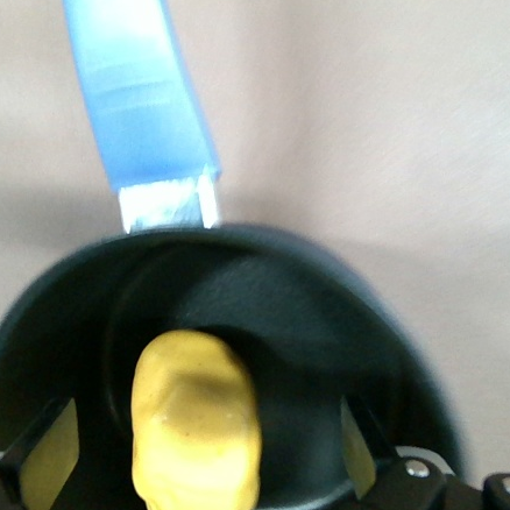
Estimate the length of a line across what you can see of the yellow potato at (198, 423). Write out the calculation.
Real size ≈ 5.2 cm
Edges: (132, 423), (259, 423)
Size in the image = 259 − 132 = 127 px
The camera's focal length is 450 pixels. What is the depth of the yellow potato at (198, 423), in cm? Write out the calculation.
Distance from the camera = focal length × real size ÷ size in the image = 450 × 5.2 ÷ 127 = 18.4 cm
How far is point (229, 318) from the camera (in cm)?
22.4
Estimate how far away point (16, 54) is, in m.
0.236
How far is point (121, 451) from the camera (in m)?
0.229
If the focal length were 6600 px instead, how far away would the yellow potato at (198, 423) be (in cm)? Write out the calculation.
Distance from the camera = focal length × real size ÷ size in the image = 6600 × 5.2 ÷ 127 = 270.2 cm
